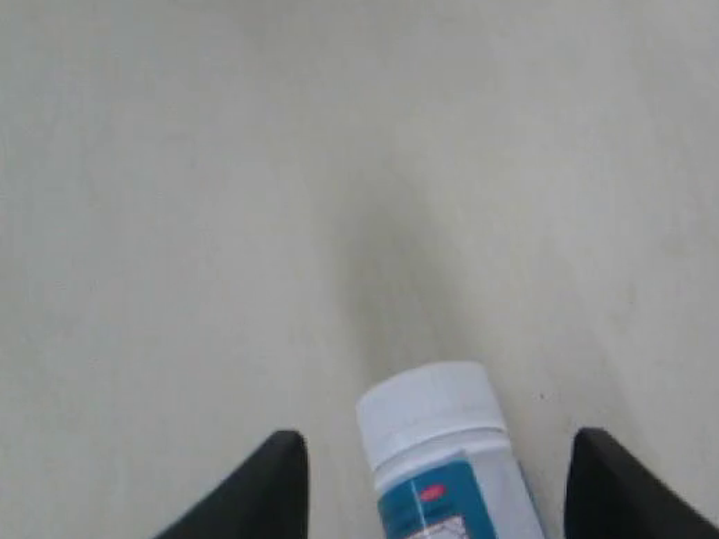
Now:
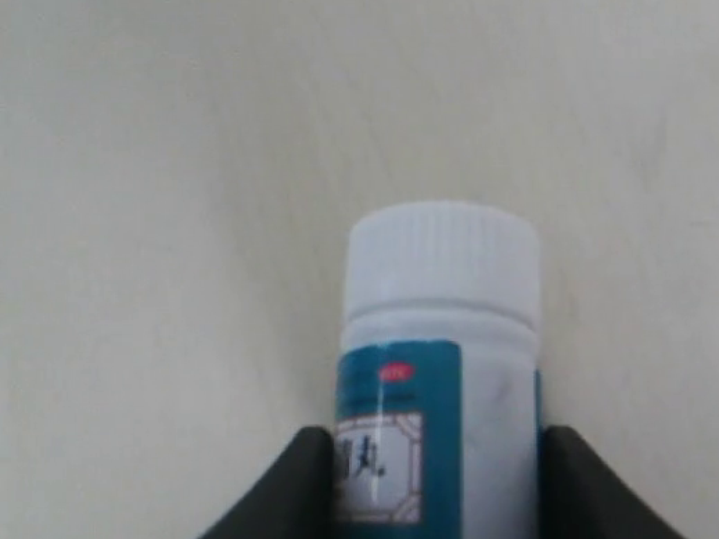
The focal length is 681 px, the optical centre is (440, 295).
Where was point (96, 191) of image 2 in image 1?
[203, 334]
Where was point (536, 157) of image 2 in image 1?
[545, 319]
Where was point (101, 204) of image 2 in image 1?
[208, 344]
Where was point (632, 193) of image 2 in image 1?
[616, 350]
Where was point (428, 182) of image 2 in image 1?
[463, 335]
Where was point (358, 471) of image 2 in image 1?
out of view
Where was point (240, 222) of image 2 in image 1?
[318, 362]
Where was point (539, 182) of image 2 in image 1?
[547, 338]
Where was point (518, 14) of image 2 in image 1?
[530, 208]
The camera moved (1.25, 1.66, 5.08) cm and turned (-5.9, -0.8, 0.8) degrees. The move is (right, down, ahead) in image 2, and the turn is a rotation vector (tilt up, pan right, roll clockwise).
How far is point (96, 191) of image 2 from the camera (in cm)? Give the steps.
In image 1: (203, 334)
Lens distortion: small
Without the rotation = (203, 334) rotated by (5.9, 0.8, -0.8) degrees = (214, 267)
Parallax in x = 214 - 96 = 118 px
Pixels from centre = 214 - 440 = -226 px
Depth = (focal length * move right - pixels from centre * move ahead) / parallax = (681 * 1.25 - (-226) * 5.08) / 118 = (851.25 - (-1148.08)) / 118 = 1999.33 / 118 = 16.9 cm
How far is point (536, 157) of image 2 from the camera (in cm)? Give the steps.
In image 1: (545, 319)
Lens distortion: small
Without the rotation = (545, 319) rotated by (5.9, 0.8, -0.8) degrees = (555, 247)
Parallax in y = 247 - 157 = 90 px
Pixels from centre = 247 - 295 = -48 px
Depth = (focal length * move down - pixels from centre * move ahead) / parallax = (681 * 1.66 - (-48) * 5.08) / 90 = (1130.46 - (-243.84)) / 90 = 1374.3 / 90 = 15.3 cm
